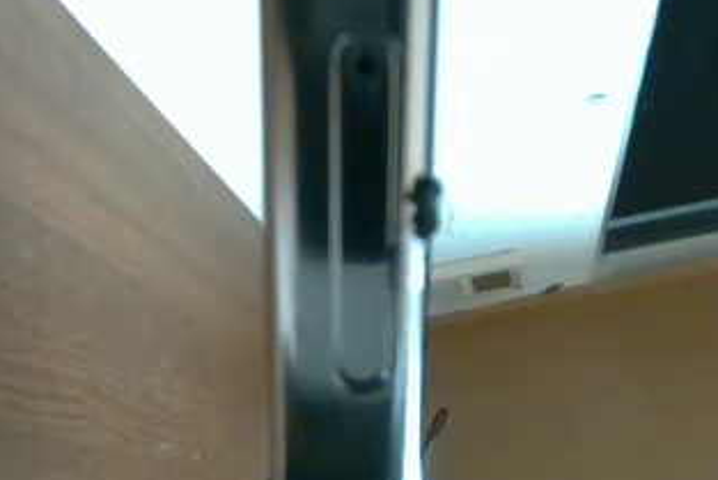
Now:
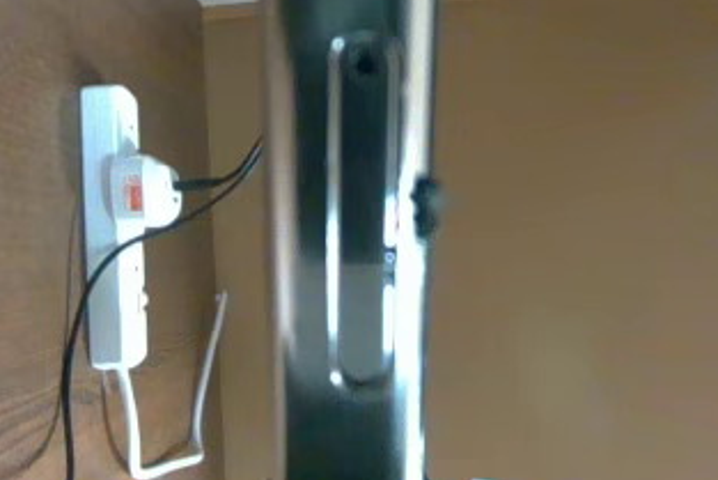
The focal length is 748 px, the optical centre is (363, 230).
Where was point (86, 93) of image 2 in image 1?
hidden
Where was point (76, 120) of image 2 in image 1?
hidden
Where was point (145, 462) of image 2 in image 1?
out of view
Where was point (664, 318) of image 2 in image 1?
out of view
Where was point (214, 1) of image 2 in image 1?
hidden
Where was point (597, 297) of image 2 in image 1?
out of view
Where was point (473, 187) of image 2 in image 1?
[609, 456]
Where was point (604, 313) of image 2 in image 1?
out of view
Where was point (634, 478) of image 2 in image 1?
out of view
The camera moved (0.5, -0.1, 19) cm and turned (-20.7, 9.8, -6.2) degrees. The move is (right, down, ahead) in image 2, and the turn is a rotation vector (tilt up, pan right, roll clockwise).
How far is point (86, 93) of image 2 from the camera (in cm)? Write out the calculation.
Same point in image 1: hidden, so can't triangulate
Depth ≈ 53.5 cm
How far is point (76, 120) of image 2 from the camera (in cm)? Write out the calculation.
Same point in image 1: hidden, so can't triangulate
Depth ≈ 52.6 cm
